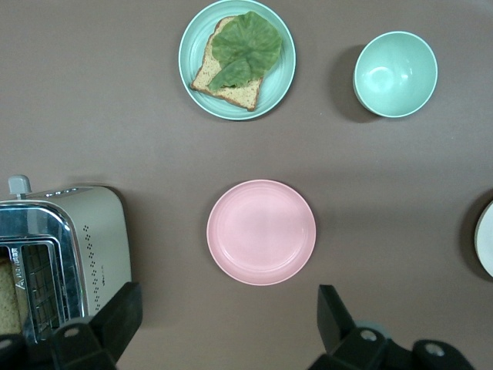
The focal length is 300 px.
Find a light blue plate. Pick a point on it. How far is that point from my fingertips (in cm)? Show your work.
Where the fingertips would meet: pixel (230, 301), depth ~ 16.4 cm
Light blue plate: pixel (278, 80), depth ~ 51.5 cm
Ahead = object depth - fingertip depth = 51.5 - 16.4 = 35.1 cm
Right of the fingertips ~ 6.1 cm
Down from the fingertips ~ -24.8 cm
Distance = sqrt(ahead**2 + right**2 + down**2) = sqrt(35.1**2 + 6.1**2 + (-24.8)**2) = 43.4 cm
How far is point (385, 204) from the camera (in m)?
0.56
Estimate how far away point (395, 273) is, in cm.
57.5
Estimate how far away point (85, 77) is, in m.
0.52
